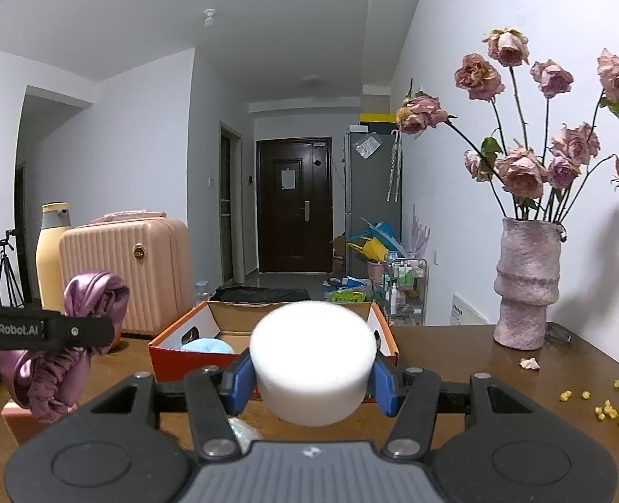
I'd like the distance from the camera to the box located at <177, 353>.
0.367 metres

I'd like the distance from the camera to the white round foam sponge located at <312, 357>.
0.116 metres

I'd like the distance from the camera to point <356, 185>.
3.037 metres

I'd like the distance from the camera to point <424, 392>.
0.078 metres

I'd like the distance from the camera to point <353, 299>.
2.725 metres

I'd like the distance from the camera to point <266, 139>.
4.770 metres

